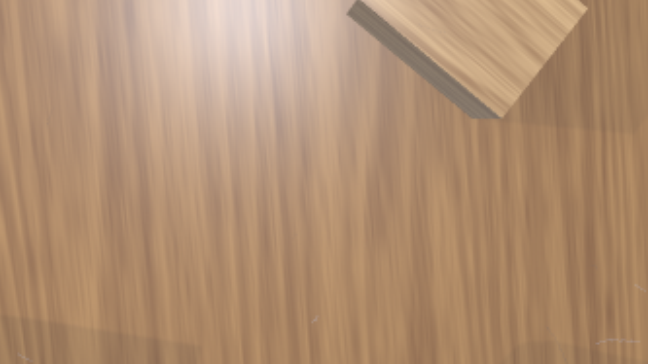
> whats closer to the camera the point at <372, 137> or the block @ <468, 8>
The block @ <468, 8> sits closer.
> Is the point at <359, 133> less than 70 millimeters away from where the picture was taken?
No
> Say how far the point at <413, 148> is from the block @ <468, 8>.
Looks like 3.8 centimeters.
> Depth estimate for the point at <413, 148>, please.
About 15.7 centimeters from the camera.
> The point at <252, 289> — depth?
Around 15.7 centimeters.
